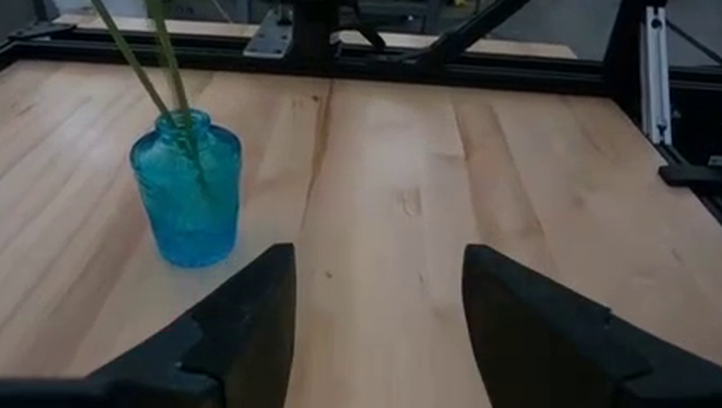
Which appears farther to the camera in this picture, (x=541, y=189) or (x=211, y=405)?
(x=541, y=189)

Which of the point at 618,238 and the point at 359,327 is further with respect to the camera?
the point at 618,238

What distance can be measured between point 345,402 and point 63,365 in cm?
15.8

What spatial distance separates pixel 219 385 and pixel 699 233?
47.1 cm

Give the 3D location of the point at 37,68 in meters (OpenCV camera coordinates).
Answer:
(-0.387, -0.162, 0.624)

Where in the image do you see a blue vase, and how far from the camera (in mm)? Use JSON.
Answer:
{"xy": [185, 191], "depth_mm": 325}

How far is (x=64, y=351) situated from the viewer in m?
0.305

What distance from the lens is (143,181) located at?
32.9 centimetres

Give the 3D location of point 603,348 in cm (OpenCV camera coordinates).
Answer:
(2.9, 1.7, 6.7)

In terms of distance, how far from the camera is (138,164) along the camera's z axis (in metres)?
0.328

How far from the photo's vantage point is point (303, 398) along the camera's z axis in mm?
293

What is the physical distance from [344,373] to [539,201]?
0.240 m

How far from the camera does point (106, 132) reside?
51.0cm

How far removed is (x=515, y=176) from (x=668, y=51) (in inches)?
126.80

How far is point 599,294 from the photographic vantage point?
0.374 m

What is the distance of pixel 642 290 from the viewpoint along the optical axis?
1.247ft

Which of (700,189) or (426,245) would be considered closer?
(426,245)

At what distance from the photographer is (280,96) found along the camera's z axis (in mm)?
598
